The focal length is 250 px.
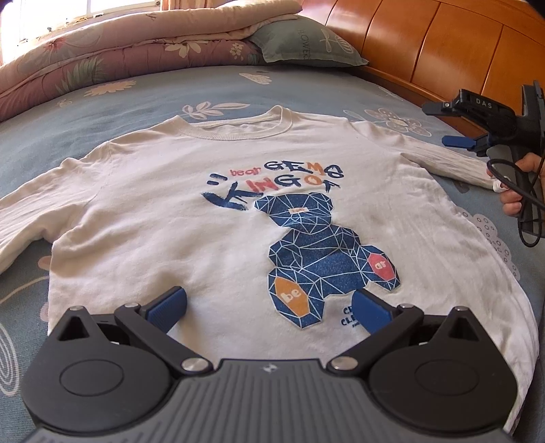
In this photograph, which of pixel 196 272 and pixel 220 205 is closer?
pixel 196 272

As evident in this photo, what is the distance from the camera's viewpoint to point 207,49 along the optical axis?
26.28 inches

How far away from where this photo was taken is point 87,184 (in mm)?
210

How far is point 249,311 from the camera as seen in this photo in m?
0.14

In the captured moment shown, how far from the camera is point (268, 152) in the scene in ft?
0.91

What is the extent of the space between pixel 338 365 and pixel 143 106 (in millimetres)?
485

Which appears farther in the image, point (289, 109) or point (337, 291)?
point (289, 109)

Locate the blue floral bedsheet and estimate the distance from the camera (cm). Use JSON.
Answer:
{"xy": [143, 99], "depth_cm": 41.3}

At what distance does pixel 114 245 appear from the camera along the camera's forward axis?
0.536 ft

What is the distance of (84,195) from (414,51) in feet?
3.28

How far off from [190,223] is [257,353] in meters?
0.11

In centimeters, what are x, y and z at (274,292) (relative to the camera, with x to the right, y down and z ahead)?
(0.3, 3.8, 15.2)

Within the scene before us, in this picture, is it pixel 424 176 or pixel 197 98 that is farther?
pixel 197 98

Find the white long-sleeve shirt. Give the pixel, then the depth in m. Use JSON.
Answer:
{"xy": [211, 218], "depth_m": 0.195}

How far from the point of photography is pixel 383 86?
2.546 ft

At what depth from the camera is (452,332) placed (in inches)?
2.79

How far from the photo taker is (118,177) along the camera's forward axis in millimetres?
220

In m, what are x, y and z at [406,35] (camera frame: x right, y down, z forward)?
(0.496, -0.705, 0.611)

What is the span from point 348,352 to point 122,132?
38.2 centimetres
